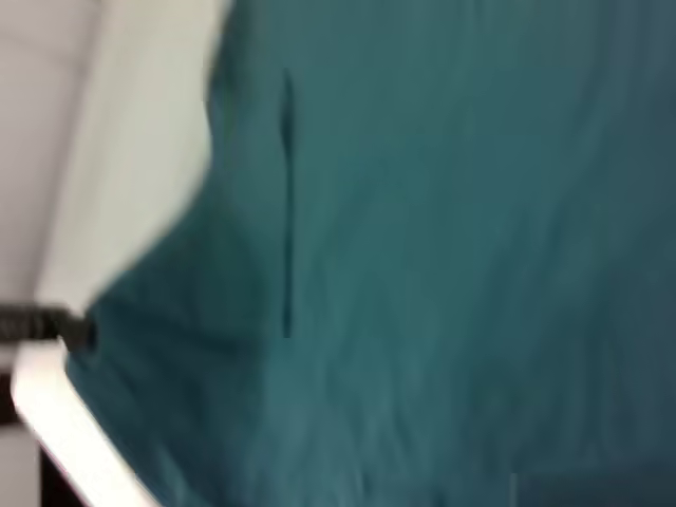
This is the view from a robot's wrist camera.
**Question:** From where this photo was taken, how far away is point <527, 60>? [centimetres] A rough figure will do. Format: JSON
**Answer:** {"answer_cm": 32}

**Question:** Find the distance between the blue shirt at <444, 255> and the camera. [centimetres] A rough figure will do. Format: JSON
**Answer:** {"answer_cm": 33}

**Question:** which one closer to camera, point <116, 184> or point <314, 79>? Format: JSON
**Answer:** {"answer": "point <314, 79>"}

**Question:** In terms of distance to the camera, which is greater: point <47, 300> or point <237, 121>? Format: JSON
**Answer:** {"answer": "point <47, 300>"}

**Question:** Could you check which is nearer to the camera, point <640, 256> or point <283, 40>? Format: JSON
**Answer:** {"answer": "point <640, 256>"}

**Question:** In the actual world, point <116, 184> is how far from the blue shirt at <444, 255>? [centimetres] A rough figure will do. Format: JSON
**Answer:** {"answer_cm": 47}

